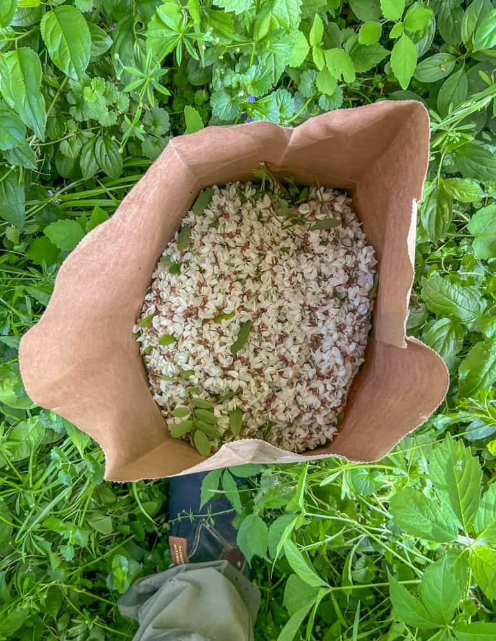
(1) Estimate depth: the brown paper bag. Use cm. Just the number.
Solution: 66.6
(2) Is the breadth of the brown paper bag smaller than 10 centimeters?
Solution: No.
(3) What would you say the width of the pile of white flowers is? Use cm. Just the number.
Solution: 22.2
